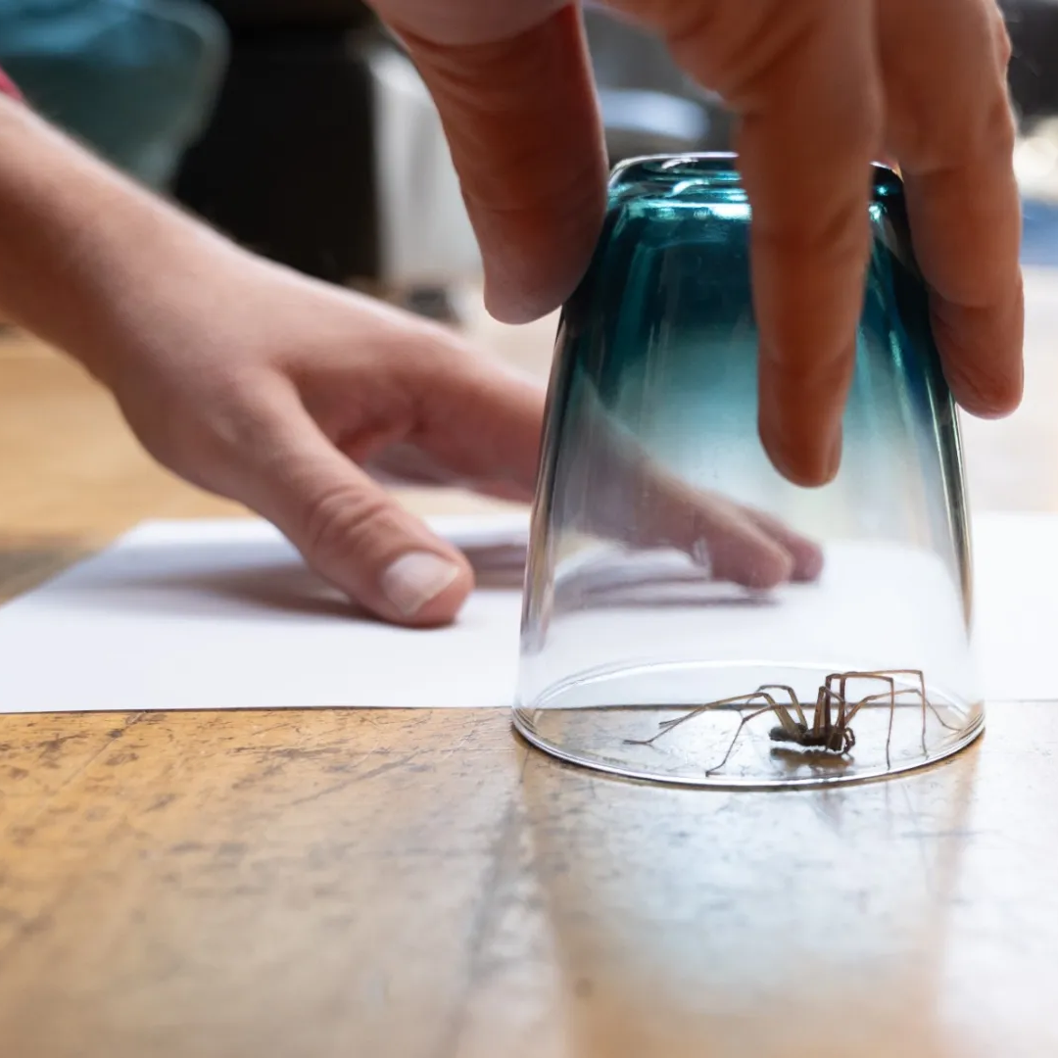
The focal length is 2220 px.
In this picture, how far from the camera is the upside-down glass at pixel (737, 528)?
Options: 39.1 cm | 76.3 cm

39.1 cm

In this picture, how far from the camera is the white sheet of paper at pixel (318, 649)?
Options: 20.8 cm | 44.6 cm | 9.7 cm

44.6 cm

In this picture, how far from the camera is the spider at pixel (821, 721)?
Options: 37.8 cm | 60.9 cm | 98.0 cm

37.8 cm

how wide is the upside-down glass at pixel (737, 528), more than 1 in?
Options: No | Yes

Yes

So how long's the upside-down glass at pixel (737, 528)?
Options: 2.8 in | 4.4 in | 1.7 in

4.4 in

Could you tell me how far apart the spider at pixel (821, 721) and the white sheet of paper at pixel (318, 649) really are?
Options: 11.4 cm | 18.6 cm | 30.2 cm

11.4 cm

